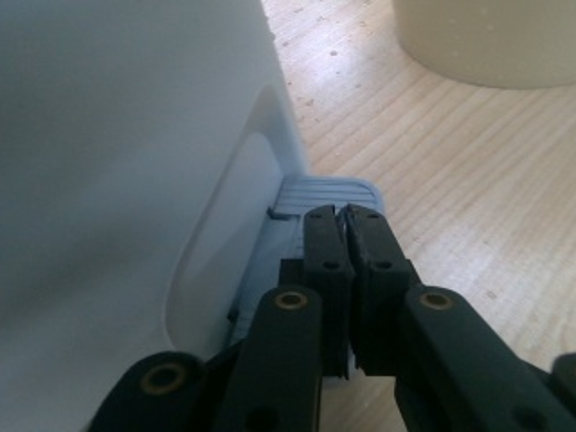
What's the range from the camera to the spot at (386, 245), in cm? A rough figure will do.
Around 8 cm.
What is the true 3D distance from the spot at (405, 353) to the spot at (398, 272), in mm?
Estimated: 15 mm.
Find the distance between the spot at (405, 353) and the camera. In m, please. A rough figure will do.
It's roughly 0.07 m from the lens.
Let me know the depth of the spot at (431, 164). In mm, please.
Estimated at 162 mm.
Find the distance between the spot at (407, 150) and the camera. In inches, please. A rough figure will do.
Looks like 7 in.
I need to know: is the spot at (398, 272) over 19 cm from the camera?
No.
